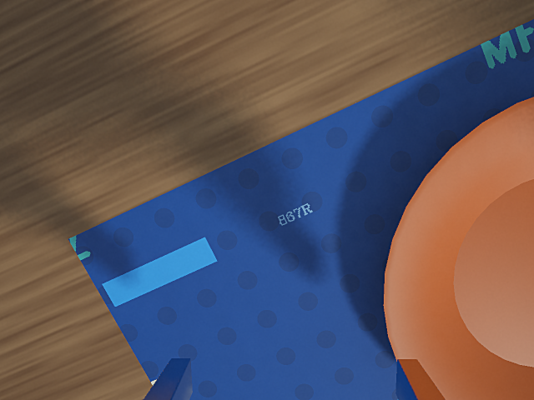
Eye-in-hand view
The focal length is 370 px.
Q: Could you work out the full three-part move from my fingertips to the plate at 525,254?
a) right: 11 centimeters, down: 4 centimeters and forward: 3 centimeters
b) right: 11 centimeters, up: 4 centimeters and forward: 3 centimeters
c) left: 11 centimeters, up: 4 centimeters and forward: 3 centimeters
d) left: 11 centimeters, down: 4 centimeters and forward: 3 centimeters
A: b)
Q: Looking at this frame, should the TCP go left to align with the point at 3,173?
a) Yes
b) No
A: a)
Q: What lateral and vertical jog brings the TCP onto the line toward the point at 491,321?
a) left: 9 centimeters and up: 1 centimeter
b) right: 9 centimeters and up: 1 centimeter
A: b)
